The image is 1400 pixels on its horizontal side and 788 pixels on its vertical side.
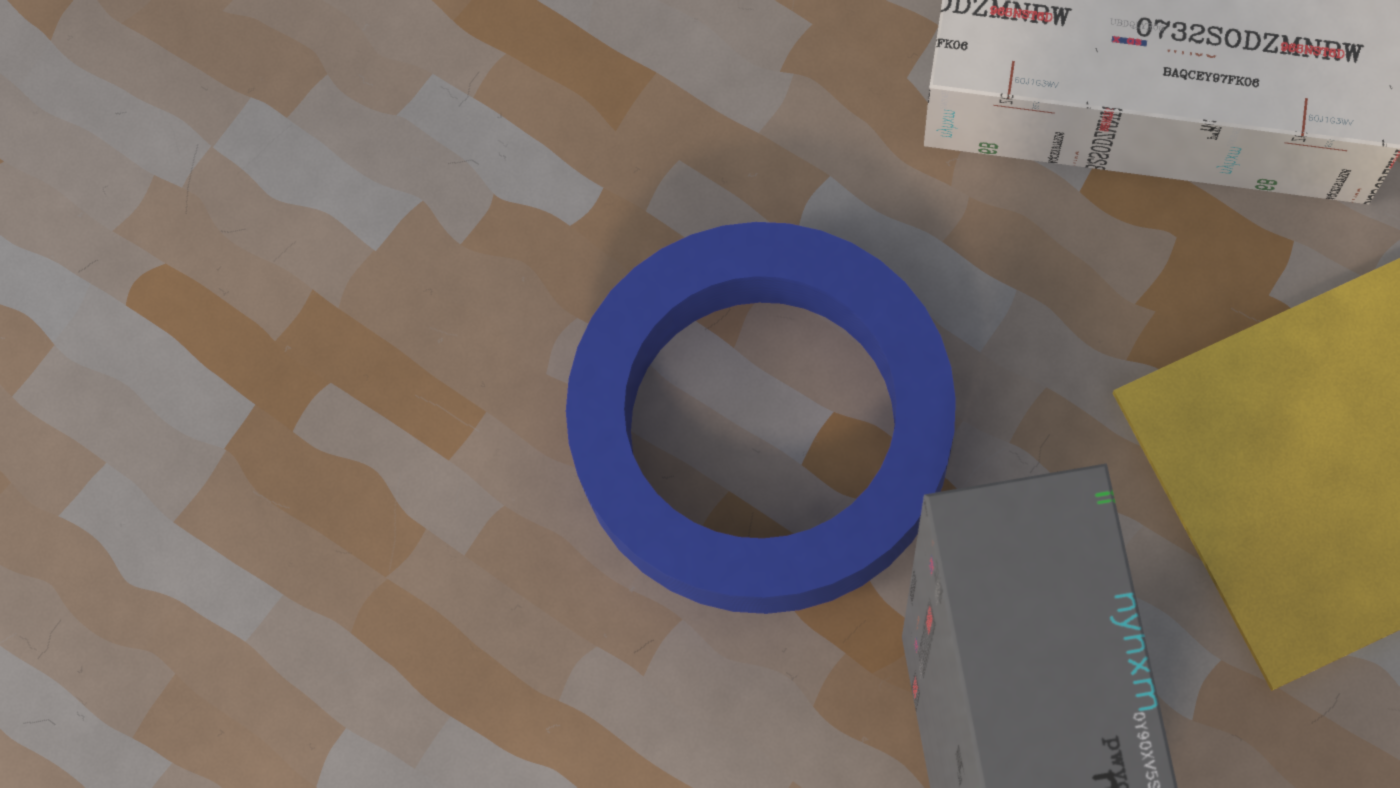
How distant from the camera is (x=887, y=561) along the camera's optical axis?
2.206ft

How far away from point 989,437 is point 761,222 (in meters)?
0.090

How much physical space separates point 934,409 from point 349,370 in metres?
0.172

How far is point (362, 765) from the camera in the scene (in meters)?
0.674

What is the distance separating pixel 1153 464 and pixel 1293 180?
93mm

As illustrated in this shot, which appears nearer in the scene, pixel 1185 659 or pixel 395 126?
pixel 1185 659

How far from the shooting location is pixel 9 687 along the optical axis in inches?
26.98

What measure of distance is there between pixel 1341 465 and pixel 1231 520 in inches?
1.39

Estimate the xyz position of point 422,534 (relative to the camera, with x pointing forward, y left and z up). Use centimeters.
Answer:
(69.1, 8.0, -4.0)

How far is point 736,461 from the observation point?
69.2 cm

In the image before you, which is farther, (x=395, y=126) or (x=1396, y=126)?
(x=395, y=126)

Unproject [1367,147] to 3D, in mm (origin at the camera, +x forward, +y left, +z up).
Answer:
(664, -184, 68)

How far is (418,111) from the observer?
2.387ft

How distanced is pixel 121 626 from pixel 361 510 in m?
0.076

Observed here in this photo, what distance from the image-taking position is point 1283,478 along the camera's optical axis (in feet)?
2.227

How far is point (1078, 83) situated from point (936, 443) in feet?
0.354

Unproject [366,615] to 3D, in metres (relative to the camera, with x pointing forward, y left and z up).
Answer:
(0.685, 0.095, -0.063)

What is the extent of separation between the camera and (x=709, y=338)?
2.306 feet

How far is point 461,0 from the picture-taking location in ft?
2.418

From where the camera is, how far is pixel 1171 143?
26.89 inches
